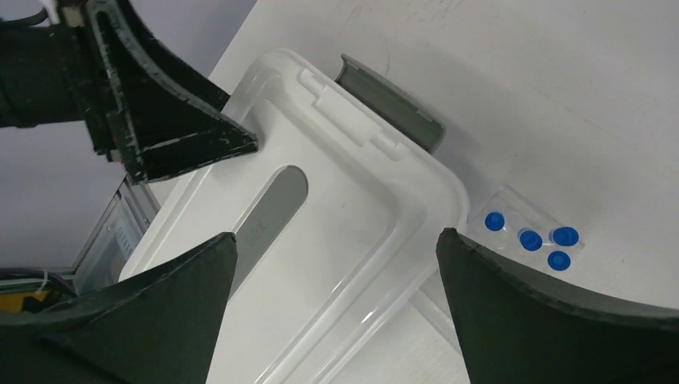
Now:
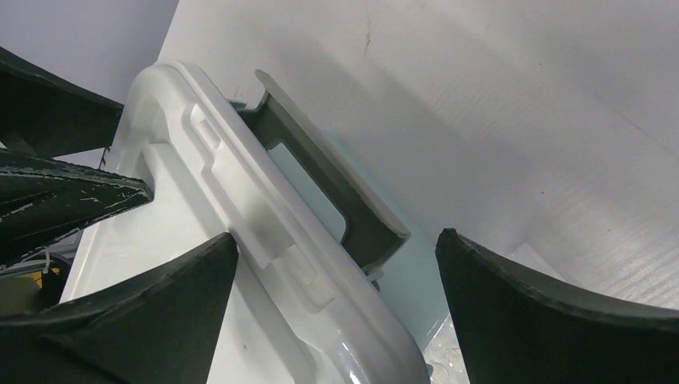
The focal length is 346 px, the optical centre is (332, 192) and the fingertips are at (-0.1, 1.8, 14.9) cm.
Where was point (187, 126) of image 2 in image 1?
[299, 80]
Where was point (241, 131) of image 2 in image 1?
[336, 82]
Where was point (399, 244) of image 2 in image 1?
[442, 137]
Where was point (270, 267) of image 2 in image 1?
[364, 146]
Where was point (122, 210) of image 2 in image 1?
[239, 153]
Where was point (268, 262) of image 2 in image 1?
[362, 146]
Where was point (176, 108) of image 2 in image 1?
[292, 70]
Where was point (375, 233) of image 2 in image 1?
[425, 131]
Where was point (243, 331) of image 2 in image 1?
[344, 194]
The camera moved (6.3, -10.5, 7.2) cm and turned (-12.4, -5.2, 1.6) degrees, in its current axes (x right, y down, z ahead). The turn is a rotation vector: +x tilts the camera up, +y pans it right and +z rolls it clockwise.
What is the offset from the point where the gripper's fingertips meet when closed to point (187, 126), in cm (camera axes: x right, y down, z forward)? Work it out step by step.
In image 1: (299, 80)
Lens distortion: small
Without the rotation = (299, 80) rotated by (12.4, 5.2, -1.6) degrees = (324, -9)
Disparity in x = 324 - 187 = 137 px
Pixels from centre = 324 - 332 = -8 px
Depth = (focal length · move right - pixels from centre · move ahead) / disparity = (346 · 6.3 - (-8) · 7.2) / 137 = (2179.8 - (-57.6)) / 137 = 2237.4 / 137 = 16.3 cm
Right of the camera = (x - centre x) · depth / focal length = (187 - 332) · 16.3 / 346 = -6.8 cm
Down from the camera = (y - centre y) · depth / focal length = (126 - 192) · 16.3 / 346 = -3.1 cm
From the fingertips = (right, down, depth) - fingertips = (-6.8, -3.1, 16.3) - (-0.1, 1.8, 14.9) = (-6.7, -4.9, 1.4) cm
Would closing now pinch that exact spot? no
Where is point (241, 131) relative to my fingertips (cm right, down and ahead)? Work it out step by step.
In image 1: (336, 82)
Lens distortion: small
Without the rotation = (336, 82) rotated by (12.4, 5.2, -1.6) degrees = (365, -9)
Disparity in y = -9 - 131 = -140 px
Pixels from centre = -9 - 192 = -201 px
Depth = (focal length · move down - pixels from centre · move ahead) / disparity = (346 · (-10.5) - (-201) · 7.2) / (-140) = (-3633 - (-1447.2)) / (-140) = -2185.8 / (-140) = 15.6 cm
Right of the camera = (x - centre x) · depth / focal length = (241 - 332) · 15.6 / 346 = -4.1 cm
Down from the camera = (y - centre y) · depth / focal length = (131 - 192) · 15.6 / 346 = -2.8 cm
From the fingertips = (right, down, depth) - fingertips = (-4.1, -2.8, 15.6) - (-0.1, 1.8, 14.9) = (-4.0, -4.6, 0.7) cm
Would closing now pinch that exact spot? no
